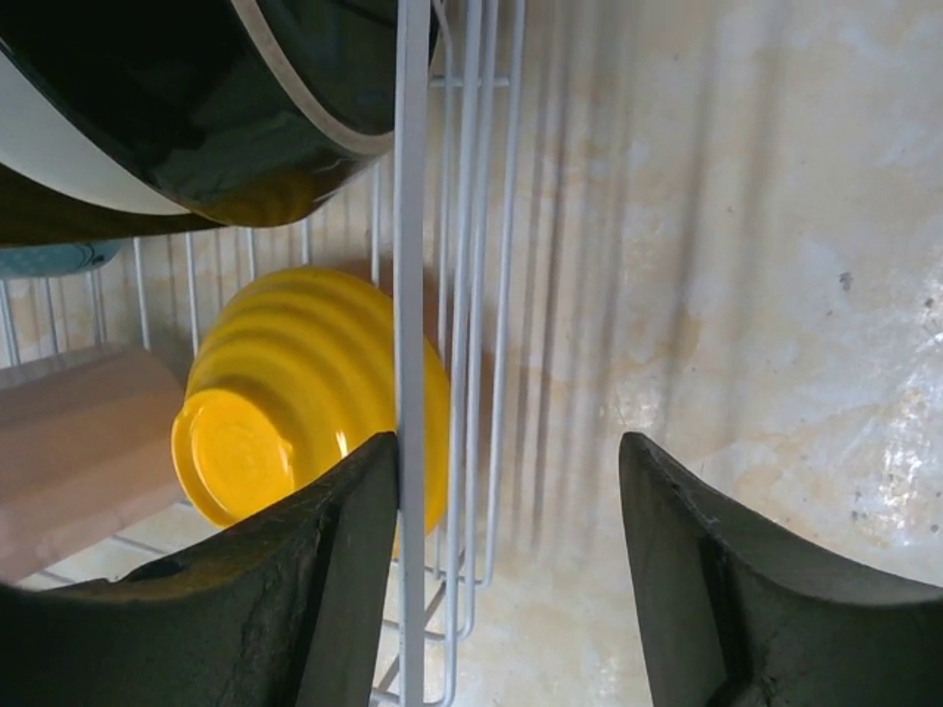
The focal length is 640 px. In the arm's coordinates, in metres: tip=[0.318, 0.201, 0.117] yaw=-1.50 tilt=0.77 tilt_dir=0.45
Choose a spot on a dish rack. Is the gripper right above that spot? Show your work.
Dish rack: at (457, 173)
Spot straight below the gripper: (607, 370)
Offset right in the image ≈ -0.060 m
Offset up in the image ≈ 0.074 m
Image right, in the arm's axes = (cos(yaw), sin(yaw)) = (cos(-1.50), sin(-1.50)) = (0.071, -0.997)
Image up, in the arm's axes = (-sin(yaw), cos(yaw)) = (0.997, 0.071)
Move = offset right × image right + offset up × image up = -0.060 × (0.071, -0.997) + 0.074 × (0.997, 0.071) = (0.070, 0.065) m
Target = tip + move = (0.318, 0.201) + (0.070, 0.065) = (0.388, 0.266) m
Length of the move = √(0.070² + 0.065²) = 0.096 m
Lined up (within 0.02 m)? 0.096 ≥ 0.02, so no
